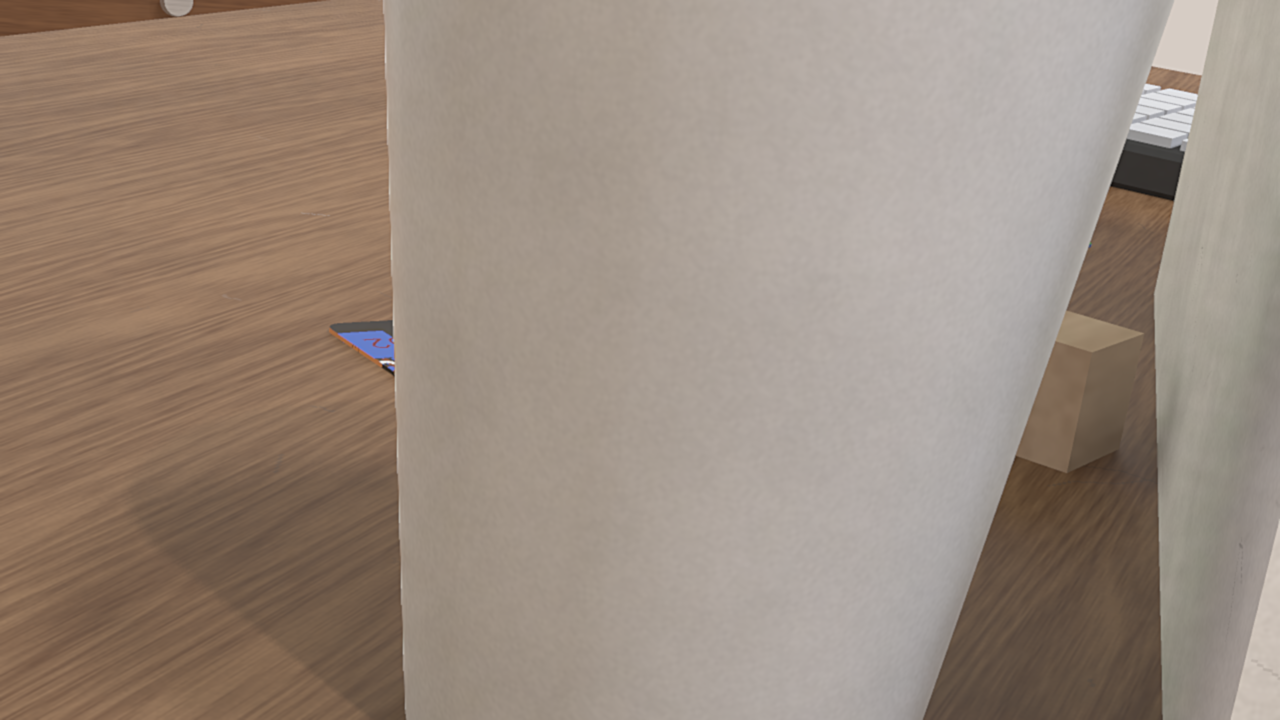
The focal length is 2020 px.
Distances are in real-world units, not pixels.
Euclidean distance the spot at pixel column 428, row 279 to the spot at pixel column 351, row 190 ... 277 mm
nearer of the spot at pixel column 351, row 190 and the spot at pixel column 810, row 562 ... The spot at pixel column 810, row 562
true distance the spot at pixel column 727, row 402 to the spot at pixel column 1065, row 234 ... 37 mm
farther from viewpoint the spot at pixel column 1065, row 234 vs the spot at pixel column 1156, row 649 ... The spot at pixel column 1156, row 649
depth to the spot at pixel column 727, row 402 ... 185 mm
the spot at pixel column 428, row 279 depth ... 198 mm
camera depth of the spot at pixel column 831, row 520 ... 193 mm
